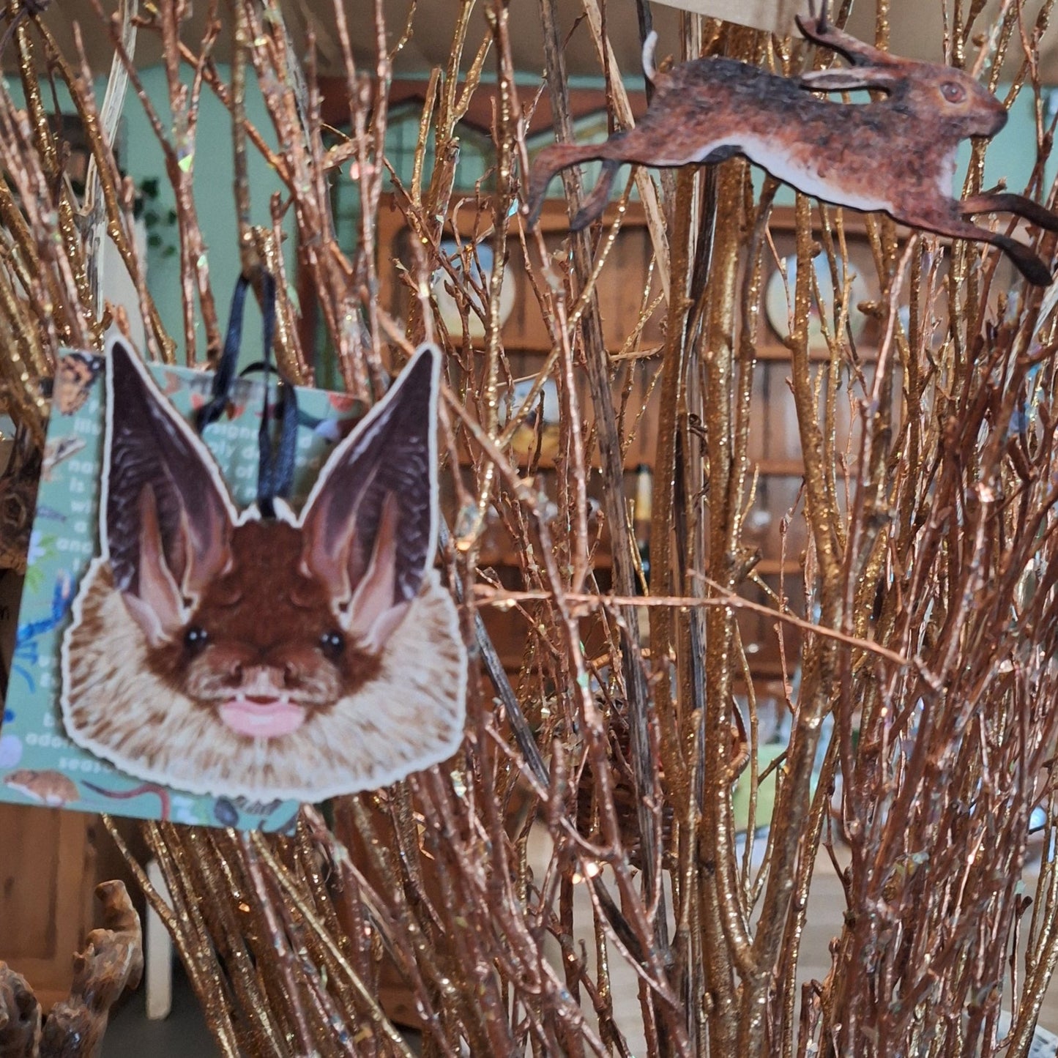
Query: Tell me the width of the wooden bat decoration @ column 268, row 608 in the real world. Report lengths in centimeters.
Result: 7.5 centimeters
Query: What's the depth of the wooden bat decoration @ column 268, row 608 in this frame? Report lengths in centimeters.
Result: 31.2 centimeters
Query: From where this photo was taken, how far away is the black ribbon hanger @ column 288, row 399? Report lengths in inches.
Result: 12.3 inches
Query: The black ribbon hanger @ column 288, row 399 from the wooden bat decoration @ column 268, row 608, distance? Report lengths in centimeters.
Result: 4.2 centimeters
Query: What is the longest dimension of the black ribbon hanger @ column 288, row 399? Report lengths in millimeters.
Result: 49 millimeters
